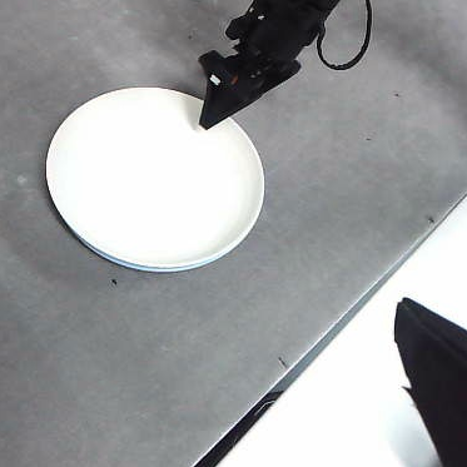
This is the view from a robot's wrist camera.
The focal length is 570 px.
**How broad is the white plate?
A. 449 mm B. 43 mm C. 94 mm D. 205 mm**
D

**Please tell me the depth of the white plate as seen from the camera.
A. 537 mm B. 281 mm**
A

